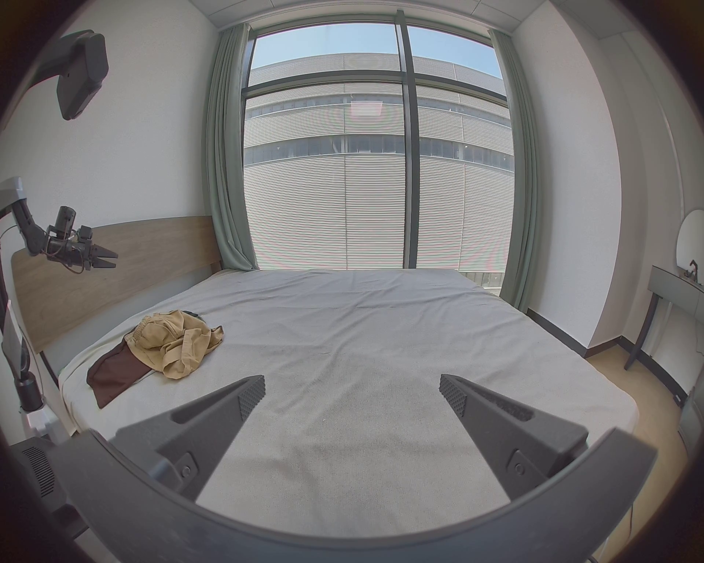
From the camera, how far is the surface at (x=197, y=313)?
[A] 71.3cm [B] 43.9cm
A
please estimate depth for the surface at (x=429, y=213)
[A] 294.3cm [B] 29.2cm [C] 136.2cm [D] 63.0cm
C
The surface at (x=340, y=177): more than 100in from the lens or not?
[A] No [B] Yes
A
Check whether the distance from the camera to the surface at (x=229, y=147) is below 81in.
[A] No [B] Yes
B
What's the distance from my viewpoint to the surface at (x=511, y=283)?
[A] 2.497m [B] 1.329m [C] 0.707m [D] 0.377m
B
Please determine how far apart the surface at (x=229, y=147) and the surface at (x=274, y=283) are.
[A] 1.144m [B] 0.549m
A
